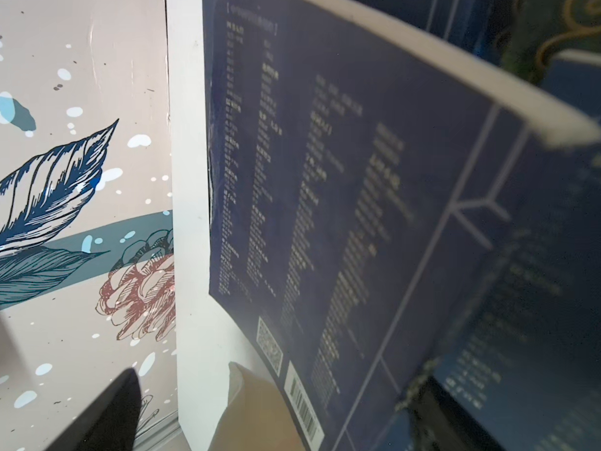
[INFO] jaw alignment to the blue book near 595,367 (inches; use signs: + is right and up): [2.9, 0.8]
